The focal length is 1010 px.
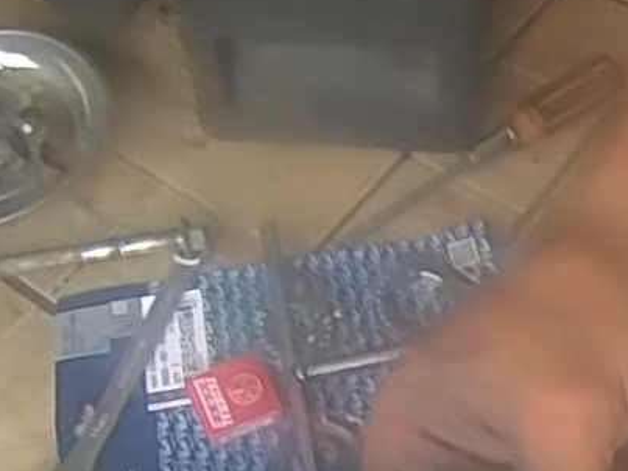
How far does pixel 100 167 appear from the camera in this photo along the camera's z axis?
0.603m

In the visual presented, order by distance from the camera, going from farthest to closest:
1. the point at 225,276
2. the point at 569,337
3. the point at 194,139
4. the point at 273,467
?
the point at 194,139, the point at 225,276, the point at 273,467, the point at 569,337

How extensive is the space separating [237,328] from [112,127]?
16.3cm

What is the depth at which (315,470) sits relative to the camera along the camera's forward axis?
1.594 feet

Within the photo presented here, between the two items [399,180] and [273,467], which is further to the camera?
[399,180]

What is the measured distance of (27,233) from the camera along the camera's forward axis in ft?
1.874

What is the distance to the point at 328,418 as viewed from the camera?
49.3 centimetres

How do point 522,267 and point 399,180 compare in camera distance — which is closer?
point 522,267

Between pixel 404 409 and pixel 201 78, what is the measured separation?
14.01 inches

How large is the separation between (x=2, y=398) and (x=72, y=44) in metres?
0.235

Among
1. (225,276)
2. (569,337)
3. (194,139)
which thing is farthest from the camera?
(194,139)

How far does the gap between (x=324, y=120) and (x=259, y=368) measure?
167mm

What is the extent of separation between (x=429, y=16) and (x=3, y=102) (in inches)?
10.25

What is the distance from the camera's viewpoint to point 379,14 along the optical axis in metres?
0.535

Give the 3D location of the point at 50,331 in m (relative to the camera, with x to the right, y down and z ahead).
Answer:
(-0.141, 0.051, 0.548)

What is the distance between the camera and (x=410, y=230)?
0.569m

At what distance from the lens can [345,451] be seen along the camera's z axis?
0.490 meters

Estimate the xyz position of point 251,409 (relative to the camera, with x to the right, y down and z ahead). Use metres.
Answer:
(-0.030, 0.085, 0.495)

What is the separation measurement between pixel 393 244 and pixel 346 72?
0.101 metres

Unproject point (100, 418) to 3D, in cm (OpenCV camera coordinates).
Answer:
(-10.6, 9.1, 50.7)

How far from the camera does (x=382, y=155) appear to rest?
611 millimetres

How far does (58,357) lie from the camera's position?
541 mm

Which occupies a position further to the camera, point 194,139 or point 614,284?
point 194,139
